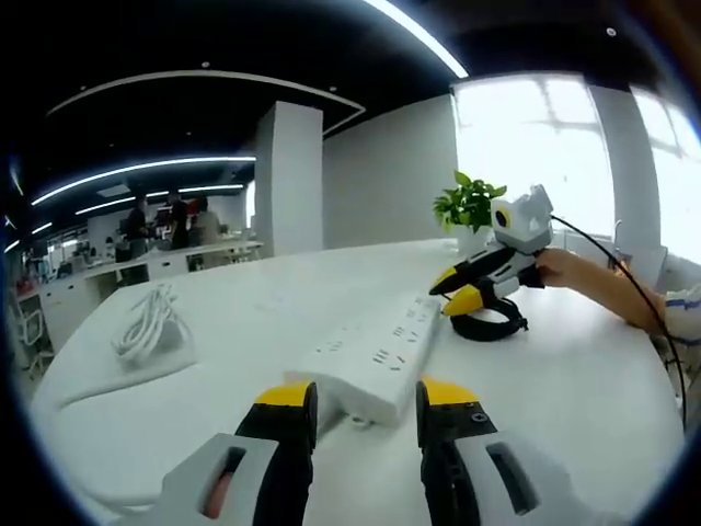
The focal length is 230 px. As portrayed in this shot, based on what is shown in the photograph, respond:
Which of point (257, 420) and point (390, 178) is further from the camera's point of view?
point (390, 178)

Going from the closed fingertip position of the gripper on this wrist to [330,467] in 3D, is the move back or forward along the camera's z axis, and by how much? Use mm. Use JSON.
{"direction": "back", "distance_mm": 25}

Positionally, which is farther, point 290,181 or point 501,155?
point 290,181

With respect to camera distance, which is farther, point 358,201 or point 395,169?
point 358,201

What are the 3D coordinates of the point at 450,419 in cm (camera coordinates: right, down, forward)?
(3.0, 4.8, 6.4)

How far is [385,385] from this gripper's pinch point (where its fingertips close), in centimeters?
3.5

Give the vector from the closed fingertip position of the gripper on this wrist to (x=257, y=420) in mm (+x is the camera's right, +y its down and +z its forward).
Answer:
(-35, 2, -58)

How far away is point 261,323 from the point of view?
0.964 feet

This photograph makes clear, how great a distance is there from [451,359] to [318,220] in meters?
2.739

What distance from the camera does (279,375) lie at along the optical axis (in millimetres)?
187

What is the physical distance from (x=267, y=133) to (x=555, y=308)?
3048 millimetres

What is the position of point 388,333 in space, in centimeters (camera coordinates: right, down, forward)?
(2.4, 5.1, 20.3)

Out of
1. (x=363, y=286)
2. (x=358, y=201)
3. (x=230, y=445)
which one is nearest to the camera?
(x=230, y=445)

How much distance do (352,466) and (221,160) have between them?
4.663 m

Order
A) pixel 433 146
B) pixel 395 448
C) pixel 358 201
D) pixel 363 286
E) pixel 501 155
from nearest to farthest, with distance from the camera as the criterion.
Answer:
1. pixel 395 448
2. pixel 363 286
3. pixel 501 155
4. pixel 433 146
5. pixel 358 201

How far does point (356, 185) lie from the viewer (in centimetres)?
307.0

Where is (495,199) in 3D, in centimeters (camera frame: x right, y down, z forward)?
(16.8, -9.6, 24.5)

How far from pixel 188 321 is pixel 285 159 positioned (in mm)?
2566

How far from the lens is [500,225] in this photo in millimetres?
254

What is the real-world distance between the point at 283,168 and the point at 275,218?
601 mm

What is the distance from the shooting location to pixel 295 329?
0.923ft

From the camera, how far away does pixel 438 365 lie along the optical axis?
0.201m

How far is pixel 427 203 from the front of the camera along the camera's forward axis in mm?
2448

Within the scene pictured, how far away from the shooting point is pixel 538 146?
153.1cm

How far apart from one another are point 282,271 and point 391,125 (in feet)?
9.083

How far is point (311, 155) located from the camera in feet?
8.359

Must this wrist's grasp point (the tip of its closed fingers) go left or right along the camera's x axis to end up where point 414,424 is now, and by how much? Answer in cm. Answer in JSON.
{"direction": "right", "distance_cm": 3.9}
